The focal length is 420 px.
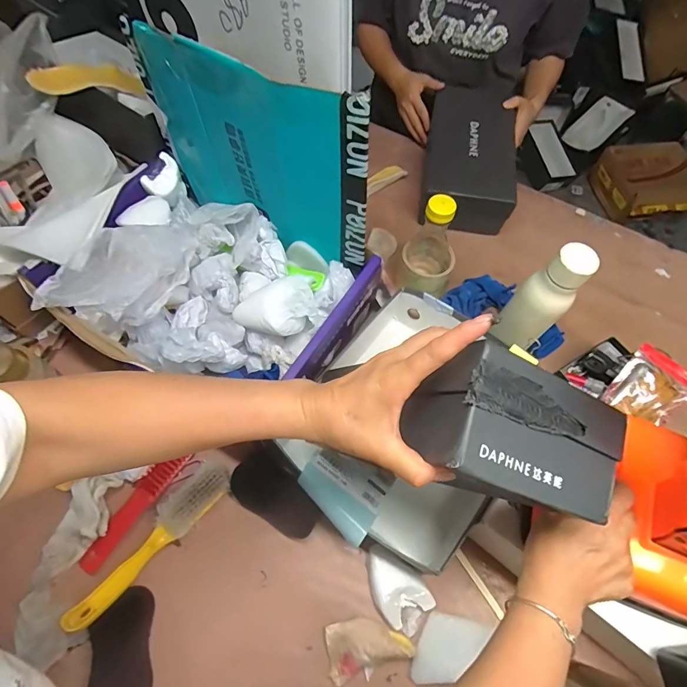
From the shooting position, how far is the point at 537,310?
550 mm

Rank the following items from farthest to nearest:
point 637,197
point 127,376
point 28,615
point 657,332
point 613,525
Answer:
point 637,197 > point 657,332 > point 28,615 > point 613,525 > point 127,376

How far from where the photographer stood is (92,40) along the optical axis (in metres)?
0.683

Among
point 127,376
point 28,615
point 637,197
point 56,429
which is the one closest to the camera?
point 56,429

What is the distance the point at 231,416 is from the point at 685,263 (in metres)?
0.897

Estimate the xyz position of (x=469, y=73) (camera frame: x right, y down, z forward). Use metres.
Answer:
(0.275, -0.589, 0.915)

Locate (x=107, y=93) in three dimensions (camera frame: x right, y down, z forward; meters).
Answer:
(-0.356, -0.378, 0.635)

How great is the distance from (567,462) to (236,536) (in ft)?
1.405

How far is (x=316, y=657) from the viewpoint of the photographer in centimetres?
49.7

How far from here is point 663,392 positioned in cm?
57.0

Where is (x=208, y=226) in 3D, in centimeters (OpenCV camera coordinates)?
(-19.7, -17.0, 61.3)

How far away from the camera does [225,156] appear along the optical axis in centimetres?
59.5

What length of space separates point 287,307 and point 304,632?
0.405m

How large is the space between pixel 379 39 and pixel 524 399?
86.5 cm

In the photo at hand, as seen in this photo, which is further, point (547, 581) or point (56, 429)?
point (547, 581)

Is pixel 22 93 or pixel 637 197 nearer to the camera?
pixel 22 93

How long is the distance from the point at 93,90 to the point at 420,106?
59.6cm

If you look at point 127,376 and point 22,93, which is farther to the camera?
point 22,93

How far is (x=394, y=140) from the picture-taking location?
87.1 cm

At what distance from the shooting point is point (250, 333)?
60.8cm

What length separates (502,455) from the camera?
28.9cm

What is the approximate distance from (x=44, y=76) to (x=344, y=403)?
2.162 feet

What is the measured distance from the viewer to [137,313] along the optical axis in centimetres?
56.6
